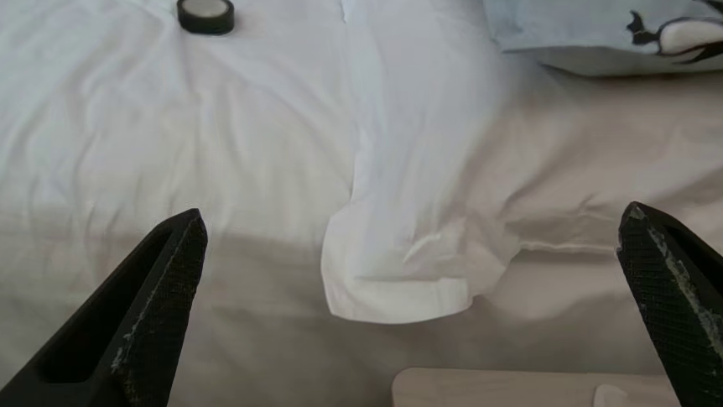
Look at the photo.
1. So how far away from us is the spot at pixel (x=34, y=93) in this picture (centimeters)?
38.8 centimeters.
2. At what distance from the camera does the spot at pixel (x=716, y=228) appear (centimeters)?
36.9 centimeters.
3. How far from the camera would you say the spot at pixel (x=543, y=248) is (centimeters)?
35.3 centimeters.
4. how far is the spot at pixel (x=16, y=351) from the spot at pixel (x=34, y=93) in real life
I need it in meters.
0.180 meters.
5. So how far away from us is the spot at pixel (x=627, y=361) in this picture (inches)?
16.3 inches.
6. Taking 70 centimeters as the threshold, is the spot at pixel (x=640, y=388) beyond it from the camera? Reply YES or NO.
NO.
